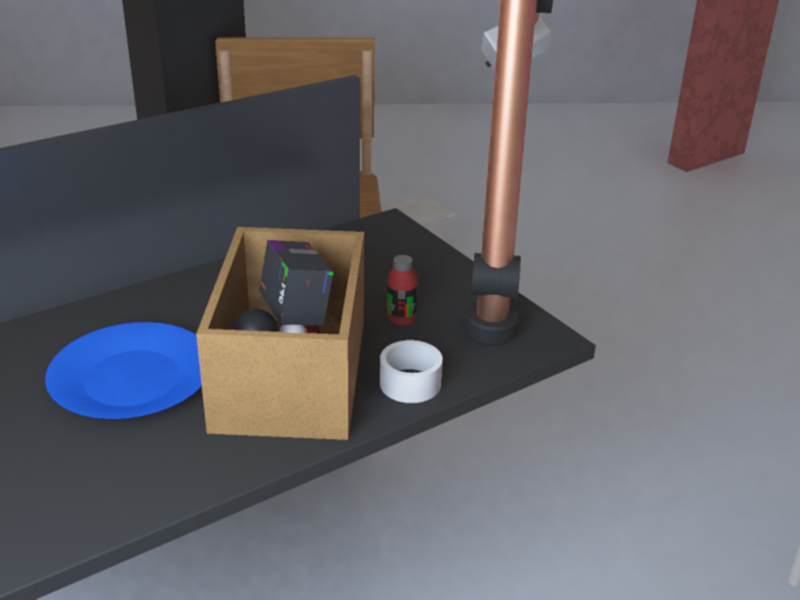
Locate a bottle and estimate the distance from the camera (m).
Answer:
[402,292], 1.604 m

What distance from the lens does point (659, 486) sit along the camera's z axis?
95.53 inches

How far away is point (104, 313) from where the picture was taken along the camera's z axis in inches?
64.83

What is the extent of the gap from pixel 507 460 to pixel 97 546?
1440 mm

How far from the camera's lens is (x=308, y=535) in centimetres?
226.1

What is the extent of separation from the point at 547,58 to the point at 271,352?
11.458ft

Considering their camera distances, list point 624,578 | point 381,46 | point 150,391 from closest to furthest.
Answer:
point 150,391 → point 624,578 → point 381,46

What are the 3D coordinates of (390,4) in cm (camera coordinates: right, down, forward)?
(-4.1, -129.1, 431.2)

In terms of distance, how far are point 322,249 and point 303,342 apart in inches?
11.37

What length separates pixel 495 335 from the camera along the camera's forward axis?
62.19 inches

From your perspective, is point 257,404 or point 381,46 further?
point 381,46

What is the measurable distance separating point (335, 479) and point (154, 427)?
106.8 centimetres

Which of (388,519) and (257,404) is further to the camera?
(388,519)

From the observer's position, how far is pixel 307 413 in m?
1.367

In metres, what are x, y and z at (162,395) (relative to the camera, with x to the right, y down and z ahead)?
(-0.351, 0.141, 1.458)

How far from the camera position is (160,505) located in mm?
1271

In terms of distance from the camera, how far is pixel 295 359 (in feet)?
4.326

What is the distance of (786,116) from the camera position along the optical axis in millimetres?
4538

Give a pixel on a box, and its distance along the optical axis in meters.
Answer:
(295, 283), 1.387 meters
